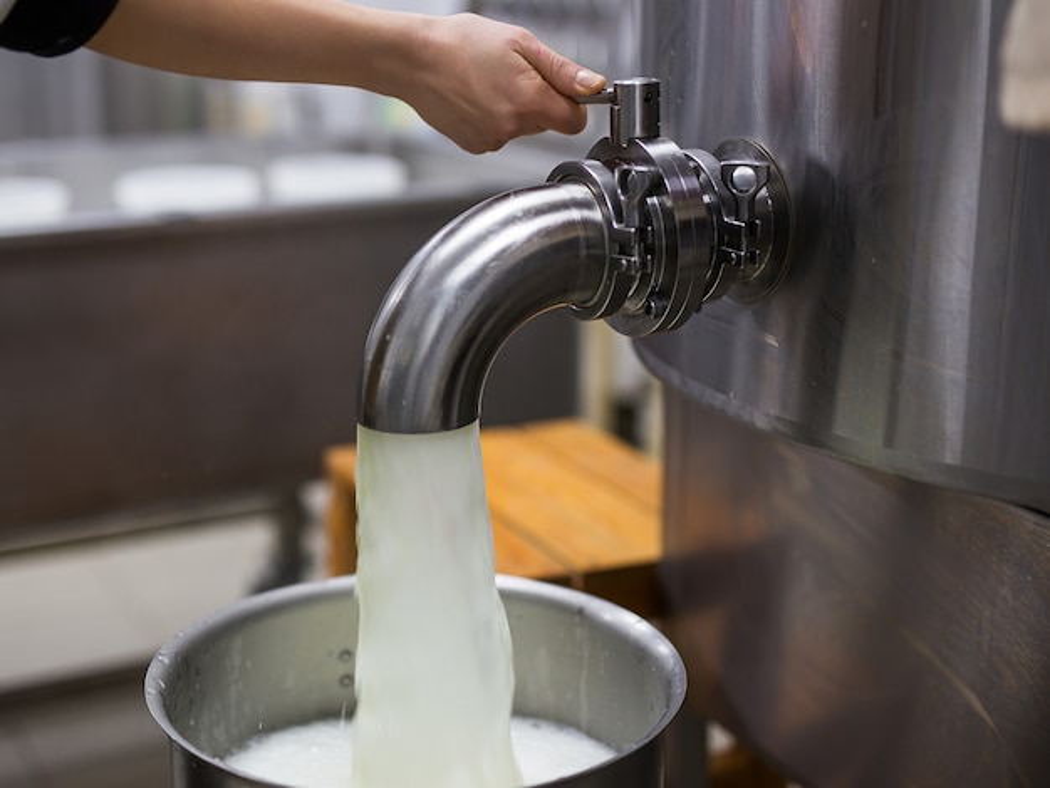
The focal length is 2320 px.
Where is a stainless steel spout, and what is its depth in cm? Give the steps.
Position in the image: (577, 260)
Endpoints: (363, 378), (772, 160)
Size in pixels = sqrt((772 - 363)**2 + (378 - 160)**2) = 463 px
Real size ~ 23.3 cm
Distance = focal length * real size / size in pixels = 2320 * 23.3 / 463 = 116.8 cm
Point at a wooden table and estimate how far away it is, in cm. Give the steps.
Position in the image: (547, 510)
Endpoints: (332, 487), (658, 520)
Size in pixels = sqrt((658 - 332)**2 + (520 - 487)**2) = 328 px
Real size ~ 26.1 cm
Distance = focal length * real size / size in pixels = 2320 * 26.1 / 328 = 184.6 cm
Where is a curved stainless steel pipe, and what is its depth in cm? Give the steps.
Position in the image: (477, 304)
Endpoints: (359, 421), (587, 190)
Size in pixels = sqrt((587 - 359)**2 + (421 - 190)**2) = 325 px
Real size ~ 15.7 cm
Distance = focal length * real size / size in pixels = 2320 * 15.7 / 325 = 112.1 cm
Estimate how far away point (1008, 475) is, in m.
1.147
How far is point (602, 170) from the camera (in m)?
1.181
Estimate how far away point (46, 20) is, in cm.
136.5
